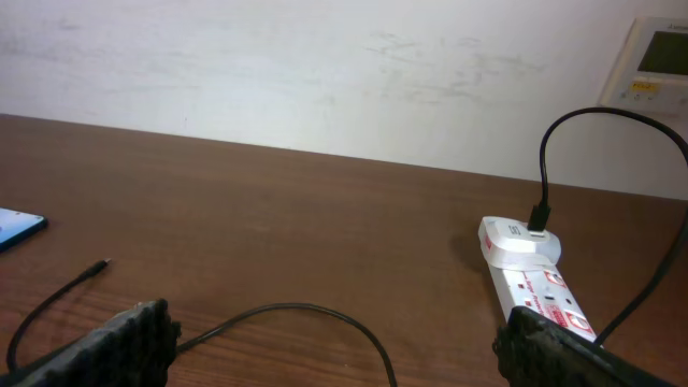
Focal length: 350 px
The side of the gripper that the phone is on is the left.
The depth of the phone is 37.7 cm.
